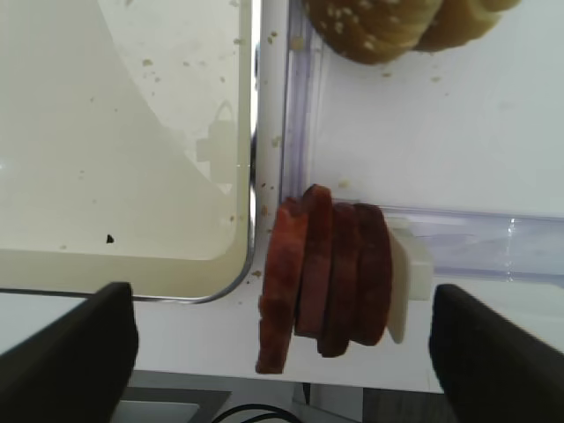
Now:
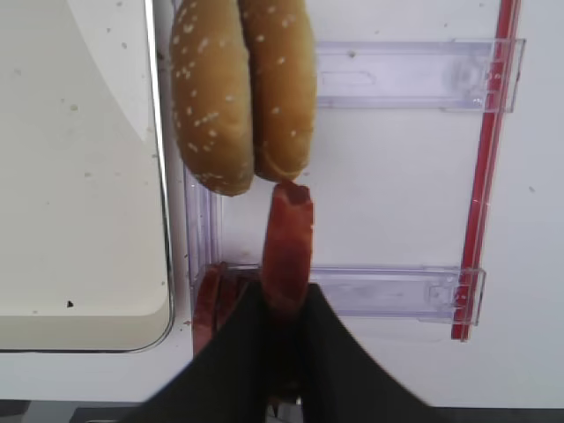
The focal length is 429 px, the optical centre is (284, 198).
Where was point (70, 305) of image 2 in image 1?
[109, 240]
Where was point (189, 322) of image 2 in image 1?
[259, 274]
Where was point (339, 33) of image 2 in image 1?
out of view
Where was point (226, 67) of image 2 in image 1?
out of view
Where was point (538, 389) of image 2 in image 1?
out of view
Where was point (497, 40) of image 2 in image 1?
out of view
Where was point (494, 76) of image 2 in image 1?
out of view
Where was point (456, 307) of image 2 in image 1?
out of view
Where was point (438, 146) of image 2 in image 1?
out of view
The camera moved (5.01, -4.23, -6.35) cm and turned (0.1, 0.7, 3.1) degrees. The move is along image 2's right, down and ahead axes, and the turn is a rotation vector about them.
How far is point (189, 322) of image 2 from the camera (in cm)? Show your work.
Same point in image 1: (259, 274)
Lens distortion: small
With the camera's turn undone = (259, 274) rotated by (-0.1, -0.7, -3.1) degrees = (258, 276)
Disparity in x = 258 - 189 = 69 px
Pixels from centre = 258 - 284 = -26 px
Depth = (focal length × move right - pixels from centre × move ahead) / disparity = (429 × 5.01 - (-26) × (-6.35)) / 69 = (2149.29 - 165.1) / 69 = 1984.19 / 69 = 28.8 cm
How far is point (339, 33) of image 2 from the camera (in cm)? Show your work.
Same point in image 1: out of view, so can't triangulate
Depth ≈ 23.4 cm
